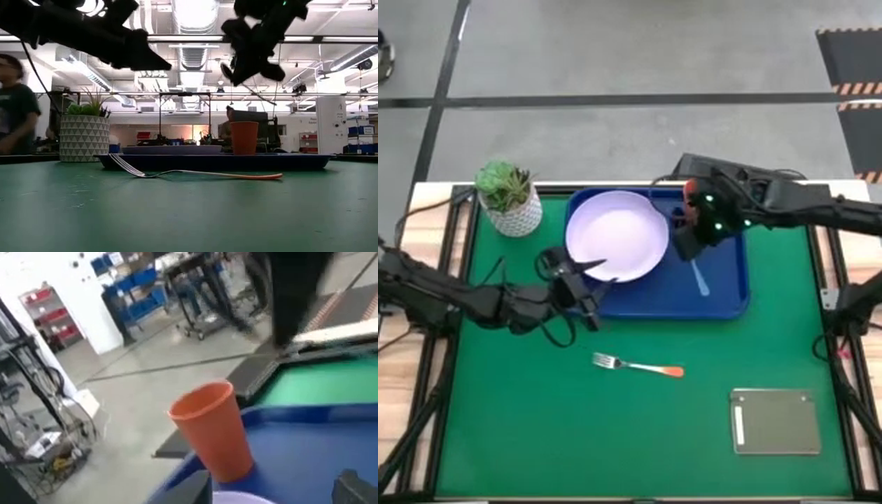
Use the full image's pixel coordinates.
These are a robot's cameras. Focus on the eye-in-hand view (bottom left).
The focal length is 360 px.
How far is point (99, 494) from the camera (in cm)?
230.8
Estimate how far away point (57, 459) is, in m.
2.85
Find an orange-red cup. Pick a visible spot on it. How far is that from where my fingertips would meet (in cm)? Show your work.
Where the fingertips would meet: at (272, 485), depth ~ 11.0 cm
Orange-red cup: at (213, 431), depth ~ 41.1 cm
Forward = object depth - fingertip depth = 41.1 - 11.0 = 30.1 cm
Right of the fingertips ~ -4.0 cm
Down from the fingertips ~ -1.0 cm
Straight-line distance = sqrt(forward**2 + right**2 + down**2) = sqrt(30.1**2 + (-4.0)**2 + (-1.0)**2) = 30.4 cm
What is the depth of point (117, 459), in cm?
262.9
